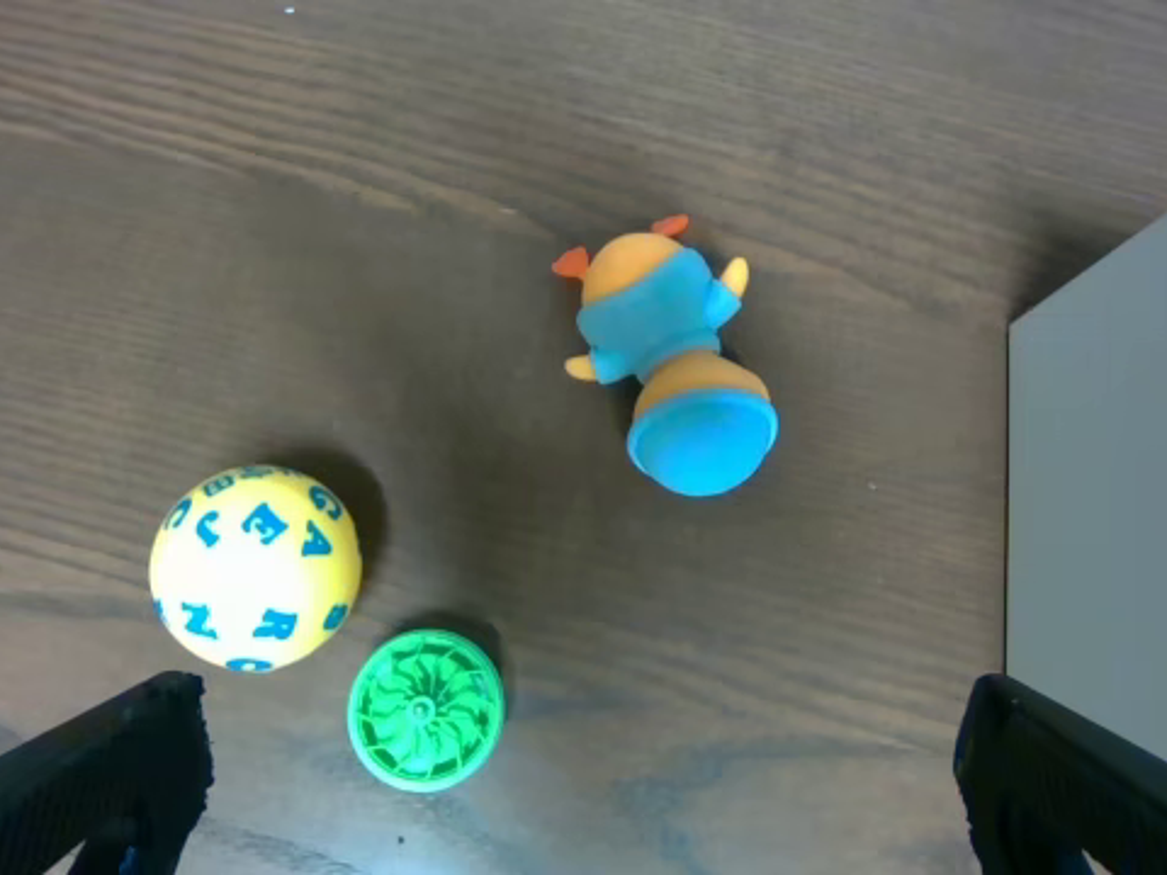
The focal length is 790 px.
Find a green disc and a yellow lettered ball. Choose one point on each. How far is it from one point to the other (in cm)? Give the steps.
Green disc: pixel (429, 708), depth ≈ 25.8 cm
Yellow lettered ball: pixel (256, 555), depth ≈ 23.5 cm
Offset across the image ≈ 7.1 cm
Depth offset = 25.8 − 23.5 = 2.3 cm
Total distance = √(offset across the image² + depth offset²) = √(7.1² + 2.3²) = 7.5 cm
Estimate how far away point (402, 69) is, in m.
0.36
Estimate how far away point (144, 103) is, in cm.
34.8
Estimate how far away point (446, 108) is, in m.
0.36
